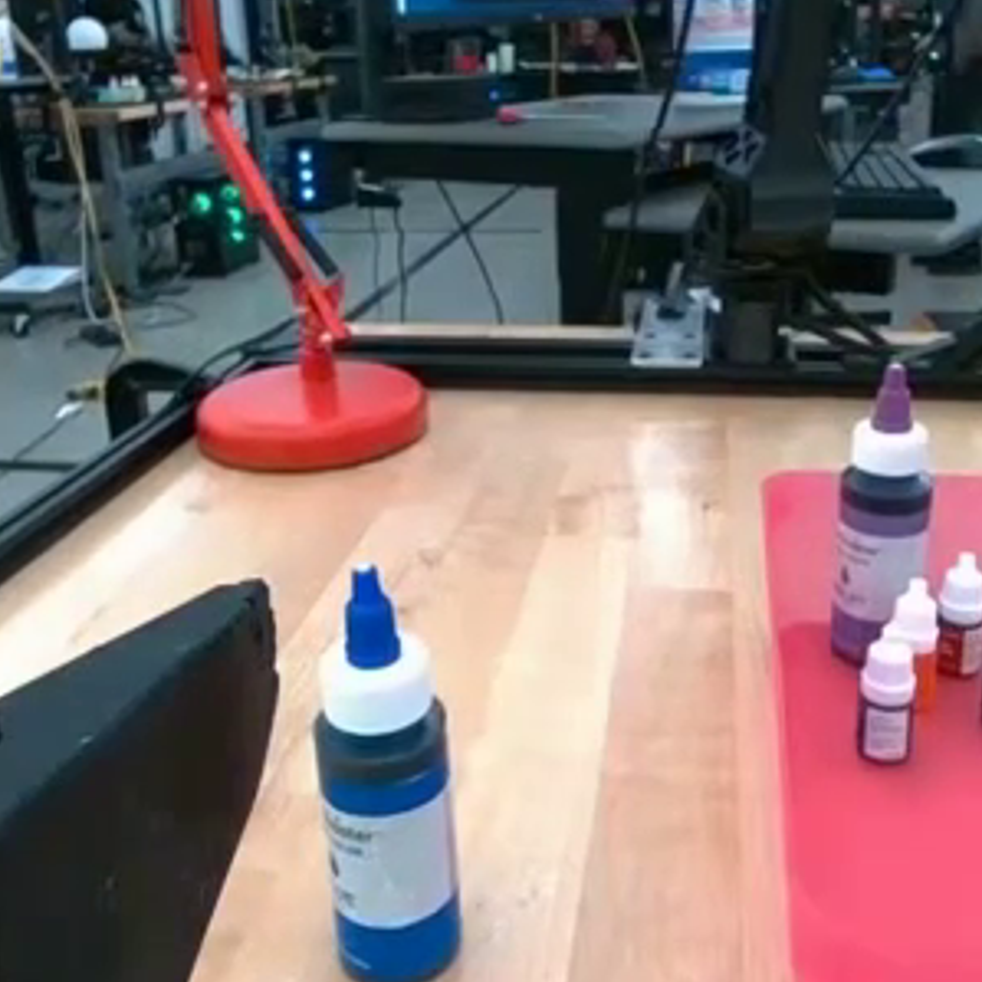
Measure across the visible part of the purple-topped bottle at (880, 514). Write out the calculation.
Actual span ≈ 3.2 cm
Edge pixels: (842, 511), (928, 518)
Apparent span = √((928 - 842)² + (518 - 511)²) = 86 px
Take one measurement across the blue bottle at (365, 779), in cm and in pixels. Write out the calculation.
Actual span ≈ 3.2 cm
Edge pixels: (322, 784), (446, 771)
Apparent span = √((446 - 322)² + (784 - 771)²) = 125 px
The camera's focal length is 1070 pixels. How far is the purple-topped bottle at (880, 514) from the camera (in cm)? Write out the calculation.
Depth = focal length · actual span / apparent span = 1070 · 3.2 / 86 = 39.8 cm
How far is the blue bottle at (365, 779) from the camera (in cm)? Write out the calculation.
Depth = focal length · actual span / apparent span = 1070 · 3.2 / 125 = 27.4 cm
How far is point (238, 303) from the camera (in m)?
3.727
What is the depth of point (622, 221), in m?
1.124
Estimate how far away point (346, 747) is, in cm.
26.7
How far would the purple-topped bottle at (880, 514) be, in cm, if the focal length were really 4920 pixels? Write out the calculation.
Depth = focal length · actual span / apparent span = 4920 · 3.2 / 86 = 183.1 cm
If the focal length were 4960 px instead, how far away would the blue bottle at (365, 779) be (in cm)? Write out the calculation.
Depth = focal length · actual span / apparent span = 4960 · 3.2 / 125 = 127.0 cm
